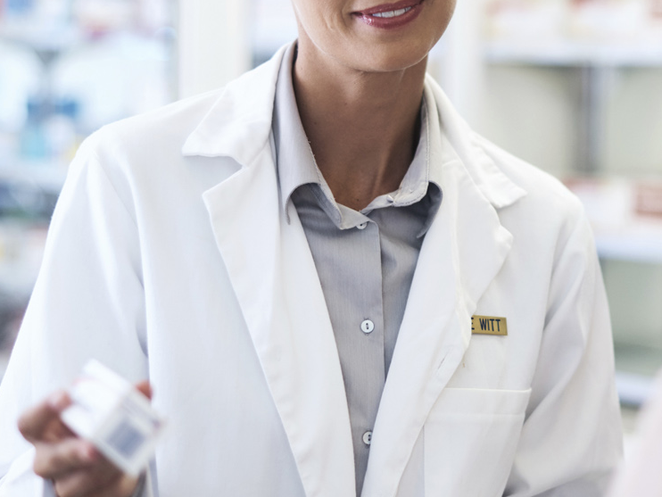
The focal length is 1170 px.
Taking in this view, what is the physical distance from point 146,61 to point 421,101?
8.37 ft

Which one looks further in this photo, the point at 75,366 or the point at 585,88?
the point at 585,88

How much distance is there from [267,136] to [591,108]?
2513 mm

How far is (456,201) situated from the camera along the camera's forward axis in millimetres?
1505

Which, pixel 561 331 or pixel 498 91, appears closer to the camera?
pixel 561 331

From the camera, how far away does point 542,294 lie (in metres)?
1.49

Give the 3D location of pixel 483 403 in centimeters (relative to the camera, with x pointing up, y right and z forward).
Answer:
(-19, 18, 142)

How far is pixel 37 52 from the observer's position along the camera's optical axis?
167 inches

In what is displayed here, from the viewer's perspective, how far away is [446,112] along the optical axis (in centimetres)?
161

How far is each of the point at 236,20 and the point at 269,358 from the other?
2184mm

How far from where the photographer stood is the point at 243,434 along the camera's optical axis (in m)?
1.39

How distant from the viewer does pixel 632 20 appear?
318cm

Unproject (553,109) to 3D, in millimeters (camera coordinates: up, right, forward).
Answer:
(447, 715, 3717)

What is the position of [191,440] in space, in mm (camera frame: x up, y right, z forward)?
(-220, -160, 1391)

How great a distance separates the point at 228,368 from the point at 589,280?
1.58 feet

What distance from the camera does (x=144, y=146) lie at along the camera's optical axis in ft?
4.77

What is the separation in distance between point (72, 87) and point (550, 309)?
2.93 meters

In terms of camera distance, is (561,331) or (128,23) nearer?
(561,331)

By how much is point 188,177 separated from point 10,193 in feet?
9.75

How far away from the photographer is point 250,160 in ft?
4.77

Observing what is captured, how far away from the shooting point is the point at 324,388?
137cm
